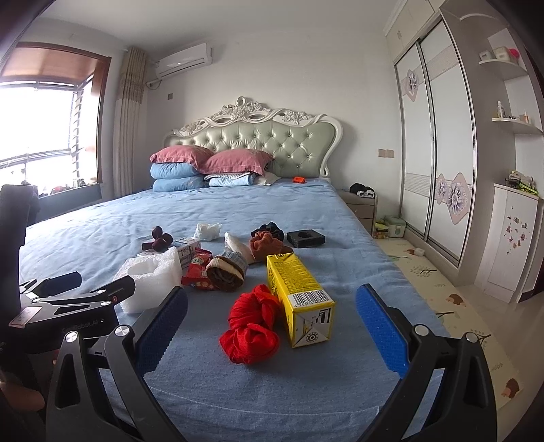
(1) How far away does pixel <411, 240> sit from the point where this was shot (cm)?
Solution: 172.5
(2) Of pixel <357, 287> and pixel <306, 377>, is the latter farther from the camera? Answer yes or no.
Solution: no
(3) Say the depth of pixel <244, 379>. Report lengths in cm.
Solution: 13.7
(4) which is deeper pixel <199, 253> or pixel <319, 300>
Solution: pixel <199, 253>
